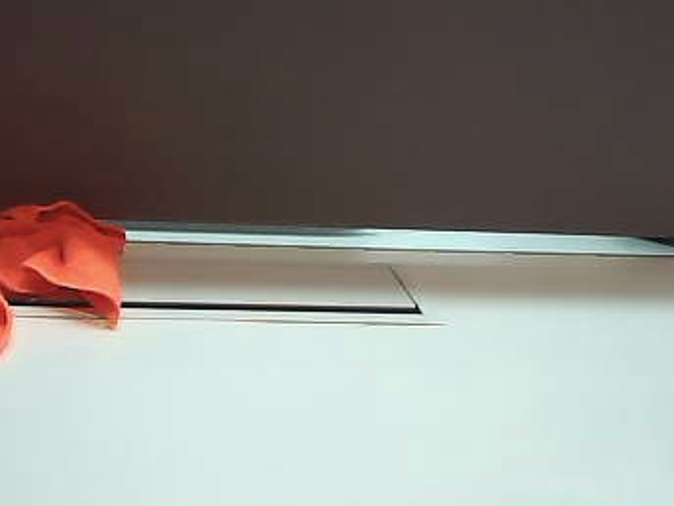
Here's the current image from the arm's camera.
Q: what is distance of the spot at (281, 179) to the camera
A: The spot at (281, 179) sits about 71.7 cm away.
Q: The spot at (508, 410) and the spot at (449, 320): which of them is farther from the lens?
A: Farther: the spot at (449, 320)
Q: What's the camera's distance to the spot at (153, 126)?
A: Roughly 68.0 cm from the viewpoint.
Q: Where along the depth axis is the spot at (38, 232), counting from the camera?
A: I'd estimate 64.8 cm.
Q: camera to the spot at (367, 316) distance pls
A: Roughly 63.1 cm from the viewpoint.
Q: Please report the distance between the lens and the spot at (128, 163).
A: Approximately 68.7 cm.
